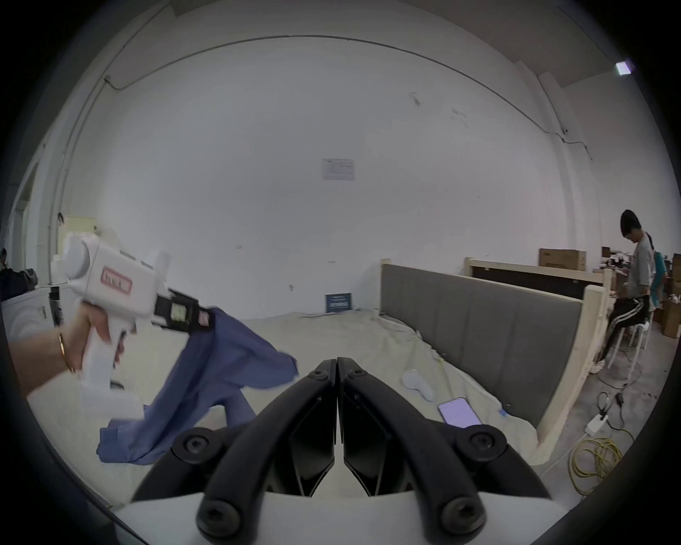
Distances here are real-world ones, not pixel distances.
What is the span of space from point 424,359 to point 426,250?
39.82 inches

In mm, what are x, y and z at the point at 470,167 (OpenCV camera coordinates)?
(1190, -970, 1446)

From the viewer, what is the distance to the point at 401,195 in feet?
4.452

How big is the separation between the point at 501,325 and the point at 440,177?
4.666 feet

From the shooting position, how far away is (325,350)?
763 mm

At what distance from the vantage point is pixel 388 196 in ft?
4.396

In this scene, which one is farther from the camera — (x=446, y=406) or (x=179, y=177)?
(x=179, y=177)

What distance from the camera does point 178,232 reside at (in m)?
1.096

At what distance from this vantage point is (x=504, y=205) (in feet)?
5.100

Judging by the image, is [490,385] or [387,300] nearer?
[490,385]

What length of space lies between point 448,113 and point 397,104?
1.912ft

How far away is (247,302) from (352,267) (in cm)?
73.8

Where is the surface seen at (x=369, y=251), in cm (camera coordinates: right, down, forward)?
(19.6, -15.0, 135.4)

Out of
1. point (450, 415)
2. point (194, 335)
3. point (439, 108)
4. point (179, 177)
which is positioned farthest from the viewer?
point (439, 108)

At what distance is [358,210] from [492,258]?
1387 mm

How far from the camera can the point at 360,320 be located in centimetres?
106.8

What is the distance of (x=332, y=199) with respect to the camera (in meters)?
1.278

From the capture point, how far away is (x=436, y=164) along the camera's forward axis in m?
1.380

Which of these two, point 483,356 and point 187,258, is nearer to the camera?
point 483,356

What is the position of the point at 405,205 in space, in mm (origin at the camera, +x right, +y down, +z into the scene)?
(474, -494, 1370)

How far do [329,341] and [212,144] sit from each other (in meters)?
1.518

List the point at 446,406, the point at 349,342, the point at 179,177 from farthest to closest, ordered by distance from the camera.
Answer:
the point at 179,177
the point at 349,342
the point at 446,406

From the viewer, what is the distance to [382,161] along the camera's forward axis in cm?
130.6
